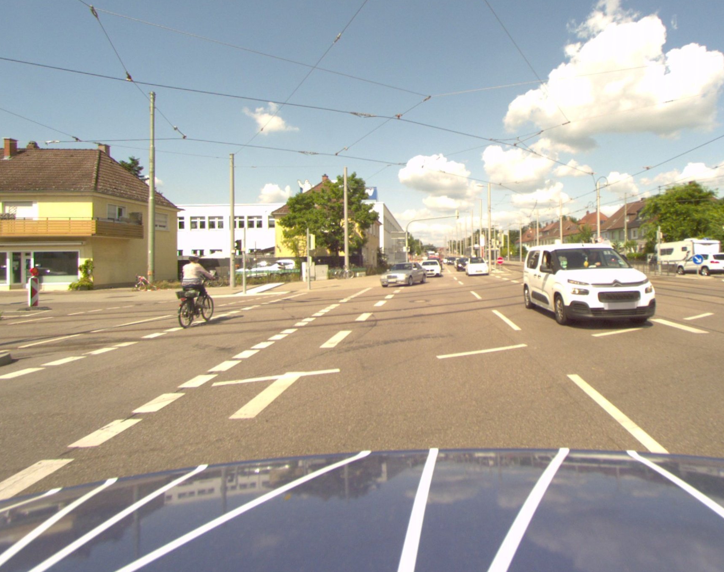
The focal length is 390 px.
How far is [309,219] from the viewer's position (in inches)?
1264

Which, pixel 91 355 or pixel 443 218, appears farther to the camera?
pixel 443 218

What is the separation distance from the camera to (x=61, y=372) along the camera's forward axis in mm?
7263

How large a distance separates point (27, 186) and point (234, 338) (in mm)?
28360

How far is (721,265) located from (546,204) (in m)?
12.8

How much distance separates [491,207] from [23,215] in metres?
35.2

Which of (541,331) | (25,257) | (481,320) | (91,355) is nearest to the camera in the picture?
(541,331)

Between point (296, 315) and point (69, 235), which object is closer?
point (296, 315)

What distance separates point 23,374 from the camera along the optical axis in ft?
23.6

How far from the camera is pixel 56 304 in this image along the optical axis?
20643 mm

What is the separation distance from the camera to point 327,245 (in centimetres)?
3479

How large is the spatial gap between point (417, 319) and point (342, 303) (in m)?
5.21

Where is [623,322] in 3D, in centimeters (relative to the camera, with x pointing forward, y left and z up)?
(776, -588, -84)

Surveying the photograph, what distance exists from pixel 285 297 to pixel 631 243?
49.8 metres

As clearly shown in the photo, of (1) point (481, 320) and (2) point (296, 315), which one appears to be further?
(2) point (296, 315)

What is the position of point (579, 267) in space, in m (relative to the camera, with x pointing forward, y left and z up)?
(9.23, -5.75, 0.47)

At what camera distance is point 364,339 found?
26.8ft

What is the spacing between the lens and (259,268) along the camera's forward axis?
1287 inches

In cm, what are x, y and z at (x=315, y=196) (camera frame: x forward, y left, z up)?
(3307, 352, 754)

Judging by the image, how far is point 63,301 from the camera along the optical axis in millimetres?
22299

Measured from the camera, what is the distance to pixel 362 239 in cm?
3369

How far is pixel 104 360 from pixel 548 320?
343 inches

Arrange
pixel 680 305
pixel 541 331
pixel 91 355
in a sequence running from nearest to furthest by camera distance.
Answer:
pixel 541 331
pixel 91 355
pixel 680 305
